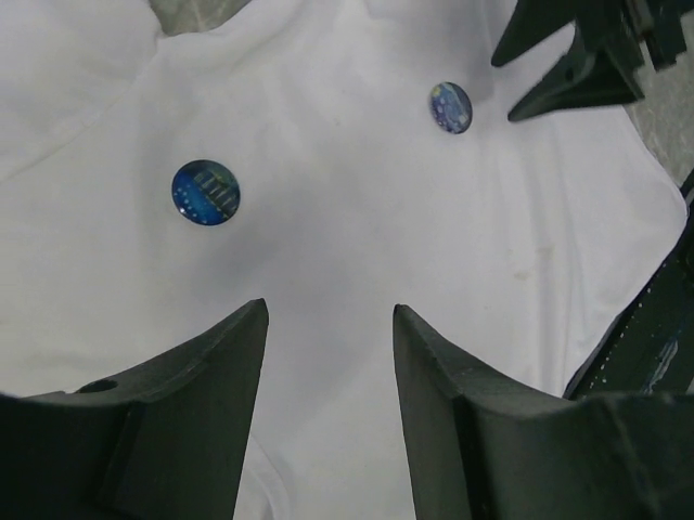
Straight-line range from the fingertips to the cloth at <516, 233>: 28 centimeters.
